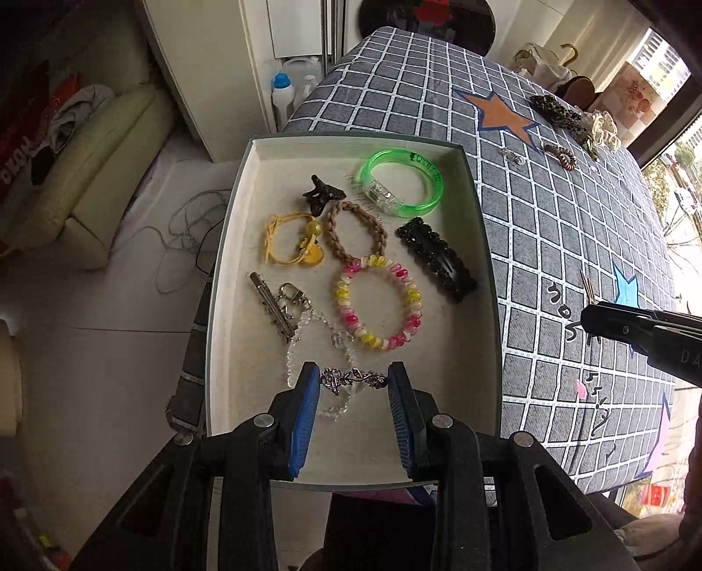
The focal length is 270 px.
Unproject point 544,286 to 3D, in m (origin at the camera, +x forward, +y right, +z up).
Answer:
(0.235, 0.201, 0.014)

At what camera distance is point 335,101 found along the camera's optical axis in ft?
0.94

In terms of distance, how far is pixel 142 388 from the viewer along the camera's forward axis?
0.70 m

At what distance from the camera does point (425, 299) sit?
0.22m

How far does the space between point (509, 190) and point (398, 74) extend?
25.2 centimetres

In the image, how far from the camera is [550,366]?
215mm

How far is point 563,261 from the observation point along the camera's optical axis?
0.806ft

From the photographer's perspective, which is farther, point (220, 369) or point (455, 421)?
point (220, 369)

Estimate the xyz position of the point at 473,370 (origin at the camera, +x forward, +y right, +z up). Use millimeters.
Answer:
(207, 100, -58)

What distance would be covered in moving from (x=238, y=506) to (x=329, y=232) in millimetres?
205

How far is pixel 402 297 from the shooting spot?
0.719 feet

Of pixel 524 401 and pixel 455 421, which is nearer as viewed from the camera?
pixel 455 421

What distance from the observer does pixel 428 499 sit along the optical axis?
0.18 metres

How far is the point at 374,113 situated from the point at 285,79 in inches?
30.82

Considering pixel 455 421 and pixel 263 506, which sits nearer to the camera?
pixel 263 506

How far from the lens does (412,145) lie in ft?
0.78

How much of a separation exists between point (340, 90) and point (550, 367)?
0.42m

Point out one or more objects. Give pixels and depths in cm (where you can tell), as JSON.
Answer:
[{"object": "clear crystal chain", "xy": [320, 352]}, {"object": "yellow cord hair tie", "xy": [293, 240]}, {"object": "small silver floral clip", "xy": [353, 379], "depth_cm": 12.9}, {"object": "braided tan band", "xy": [356, 232]}, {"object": "shallow white-lined tray", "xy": [474, 213], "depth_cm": 21.7}, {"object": "black rhinestone snap clip", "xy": [437, 258], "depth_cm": 22.2}]
